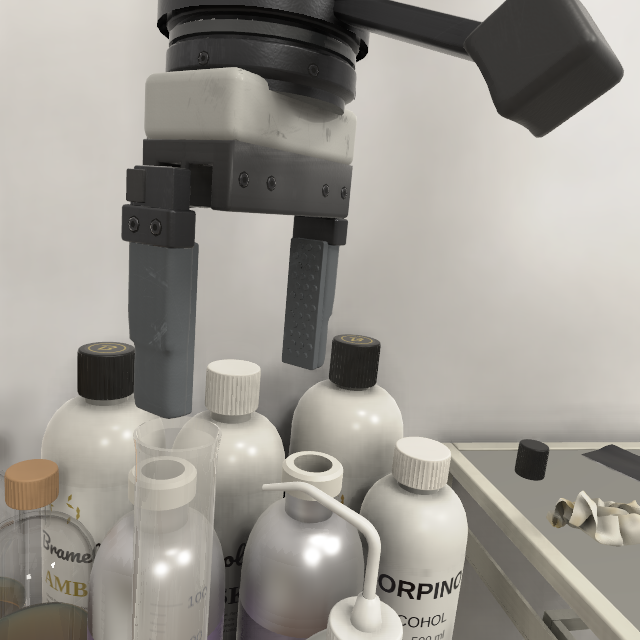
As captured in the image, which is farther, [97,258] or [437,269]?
[437,269]

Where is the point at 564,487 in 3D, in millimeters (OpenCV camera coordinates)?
(244, 167, 550)

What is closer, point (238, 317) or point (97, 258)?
point (97, 258)

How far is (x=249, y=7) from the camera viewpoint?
0.154 meters

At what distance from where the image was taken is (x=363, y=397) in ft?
1.303

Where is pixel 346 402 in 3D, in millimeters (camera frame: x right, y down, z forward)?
(19, 59, 392)

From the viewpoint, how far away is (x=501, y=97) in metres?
0.123

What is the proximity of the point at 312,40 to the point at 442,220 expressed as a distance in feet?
1.048

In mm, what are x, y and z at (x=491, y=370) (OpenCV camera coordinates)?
(157, 46, 504)

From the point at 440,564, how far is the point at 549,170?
33.4 cm

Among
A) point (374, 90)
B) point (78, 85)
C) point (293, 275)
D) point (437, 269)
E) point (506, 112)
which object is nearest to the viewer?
point (506, 112)

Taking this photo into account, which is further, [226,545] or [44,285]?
[44,285]

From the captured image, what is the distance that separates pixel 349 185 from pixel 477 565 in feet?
1.131

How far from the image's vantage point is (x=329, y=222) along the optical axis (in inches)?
8.82

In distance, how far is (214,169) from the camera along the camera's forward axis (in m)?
0.159

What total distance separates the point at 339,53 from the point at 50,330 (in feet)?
1.110

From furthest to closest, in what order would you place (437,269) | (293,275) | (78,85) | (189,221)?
(437,269) → (78,85) → (293,275) → (189,221)

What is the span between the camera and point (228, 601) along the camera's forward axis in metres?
0.364

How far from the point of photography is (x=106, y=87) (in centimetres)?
39.1

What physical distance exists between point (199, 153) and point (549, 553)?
320 mm

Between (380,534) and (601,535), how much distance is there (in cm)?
14.2

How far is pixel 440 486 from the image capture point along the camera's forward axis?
0.338 metres

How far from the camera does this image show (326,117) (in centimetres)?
18.9
